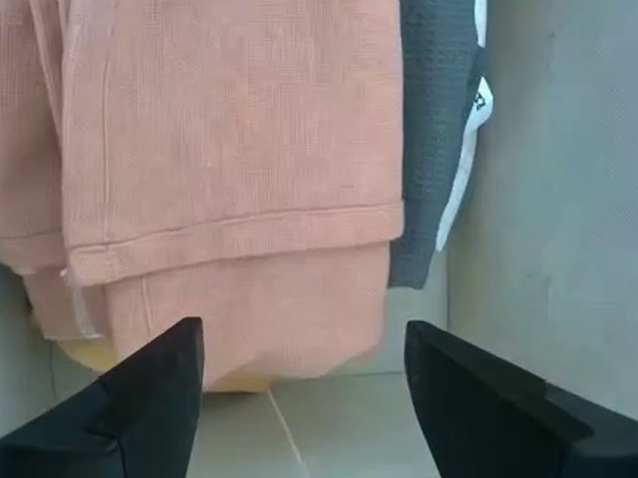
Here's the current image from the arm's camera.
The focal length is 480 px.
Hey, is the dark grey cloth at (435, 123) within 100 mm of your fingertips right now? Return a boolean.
False
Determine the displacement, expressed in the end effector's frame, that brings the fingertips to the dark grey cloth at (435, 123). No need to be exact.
Right: 7 cm / up: 4 cm / forward: 13 cm.
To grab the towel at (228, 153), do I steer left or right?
Left.
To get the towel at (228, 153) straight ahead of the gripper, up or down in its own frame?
Up.
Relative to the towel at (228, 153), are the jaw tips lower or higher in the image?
Lower.
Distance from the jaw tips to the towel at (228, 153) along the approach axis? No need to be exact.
10 cm.
